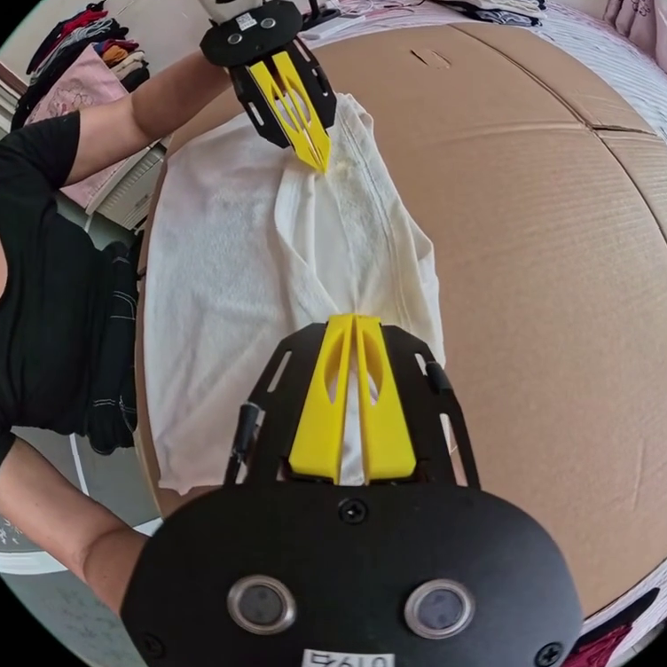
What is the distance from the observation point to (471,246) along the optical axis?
0.858ft

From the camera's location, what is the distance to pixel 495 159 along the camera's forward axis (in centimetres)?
26.5

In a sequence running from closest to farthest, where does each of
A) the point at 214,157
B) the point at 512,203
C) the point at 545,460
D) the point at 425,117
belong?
the point at 545,460
the point at 512,203
the point at 425,117
the point at 214,157

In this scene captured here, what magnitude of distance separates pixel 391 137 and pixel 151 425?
63.2 centimetres

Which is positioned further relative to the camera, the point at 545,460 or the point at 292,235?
the point at 292,235

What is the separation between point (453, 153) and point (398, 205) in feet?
0.479

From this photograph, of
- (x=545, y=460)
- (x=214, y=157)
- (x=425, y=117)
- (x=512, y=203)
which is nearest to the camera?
(x=545, y=460)

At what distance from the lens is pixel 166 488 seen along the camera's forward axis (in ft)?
1.160

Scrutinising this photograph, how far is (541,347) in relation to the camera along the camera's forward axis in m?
0.220

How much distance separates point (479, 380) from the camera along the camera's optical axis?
0.239 meters

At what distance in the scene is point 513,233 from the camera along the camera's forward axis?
0.247 meters

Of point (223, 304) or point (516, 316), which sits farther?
point (223, 304)

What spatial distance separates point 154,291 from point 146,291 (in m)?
0.029

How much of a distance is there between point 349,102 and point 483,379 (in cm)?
49.0

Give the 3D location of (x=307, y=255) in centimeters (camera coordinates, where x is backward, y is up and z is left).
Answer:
(-31.2, 10.1, 3.5)

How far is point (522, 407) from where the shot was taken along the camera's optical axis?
21.8 cm

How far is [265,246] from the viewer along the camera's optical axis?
1.107ft

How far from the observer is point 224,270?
1.169 feet

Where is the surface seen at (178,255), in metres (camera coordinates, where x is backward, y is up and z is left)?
(-0.407, 0.140, 0.291)

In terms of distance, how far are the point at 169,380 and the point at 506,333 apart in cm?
48.5

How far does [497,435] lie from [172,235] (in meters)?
0.620

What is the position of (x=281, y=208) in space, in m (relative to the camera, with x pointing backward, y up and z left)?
(-0.340, 0.183, 0.079)

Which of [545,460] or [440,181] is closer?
[545,460]
